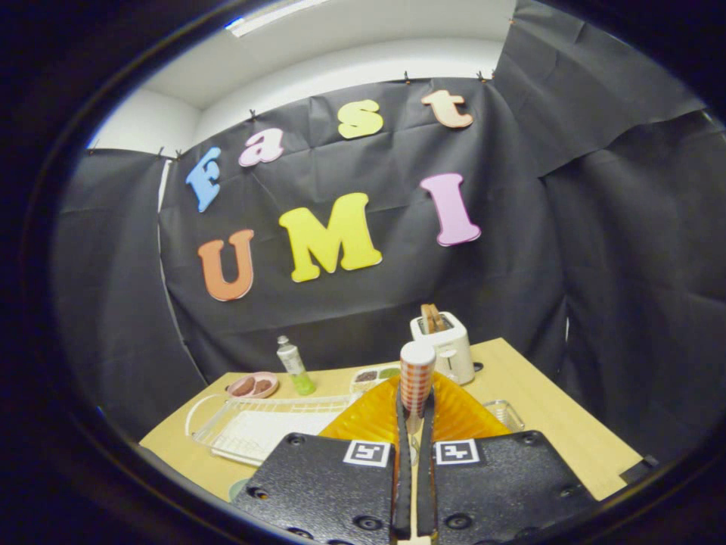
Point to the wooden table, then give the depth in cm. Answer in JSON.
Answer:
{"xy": [561, 412], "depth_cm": 25.0}

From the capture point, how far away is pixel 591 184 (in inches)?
16.00

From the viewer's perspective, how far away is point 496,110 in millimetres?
668

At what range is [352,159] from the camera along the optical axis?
2.708ft

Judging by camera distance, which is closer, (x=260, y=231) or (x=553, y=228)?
(x=553, y=228)

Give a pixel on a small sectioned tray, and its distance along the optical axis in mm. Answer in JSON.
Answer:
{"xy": [375, 375], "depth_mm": 650}

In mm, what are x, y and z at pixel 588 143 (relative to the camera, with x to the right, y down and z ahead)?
(577, -430, 341)

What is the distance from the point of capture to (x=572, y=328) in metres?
0.651

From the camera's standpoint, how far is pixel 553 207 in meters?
0.643

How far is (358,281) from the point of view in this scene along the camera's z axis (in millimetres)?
849

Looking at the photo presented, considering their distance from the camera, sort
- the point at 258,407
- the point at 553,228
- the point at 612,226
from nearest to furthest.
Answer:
1. the point at 612,226
2. the point at 258,407
3. the point at 553,228

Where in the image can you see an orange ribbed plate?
(372, 415)

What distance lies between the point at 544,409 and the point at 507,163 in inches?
35.47

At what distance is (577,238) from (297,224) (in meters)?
0.989

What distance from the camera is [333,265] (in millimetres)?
863

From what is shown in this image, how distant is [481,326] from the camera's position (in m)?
0.782

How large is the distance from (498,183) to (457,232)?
0.273m

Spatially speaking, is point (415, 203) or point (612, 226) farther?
point (415, 203)

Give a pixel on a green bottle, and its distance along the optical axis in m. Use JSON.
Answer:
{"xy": [295, 365], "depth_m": 0.631}

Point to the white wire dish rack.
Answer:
[259, 430]

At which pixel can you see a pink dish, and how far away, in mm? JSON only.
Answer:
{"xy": [252, 386], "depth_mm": 705}

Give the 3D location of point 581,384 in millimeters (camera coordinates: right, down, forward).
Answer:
(842, 536, 570)

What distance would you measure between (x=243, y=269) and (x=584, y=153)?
4.162ft
